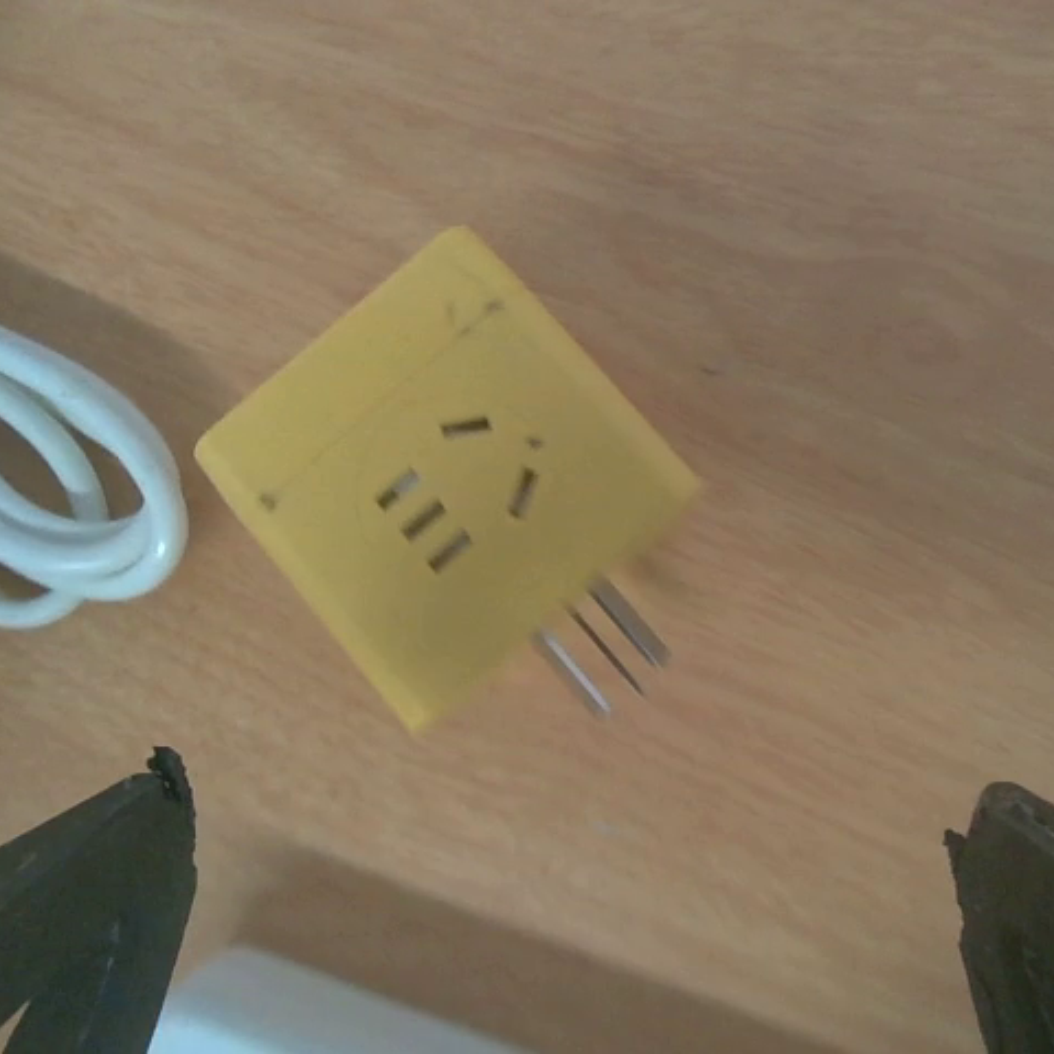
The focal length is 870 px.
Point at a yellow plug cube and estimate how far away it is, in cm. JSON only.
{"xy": [449, 475], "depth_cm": 13.2}
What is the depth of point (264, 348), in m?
0.198
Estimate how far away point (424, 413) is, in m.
0.133
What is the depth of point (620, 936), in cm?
18.0
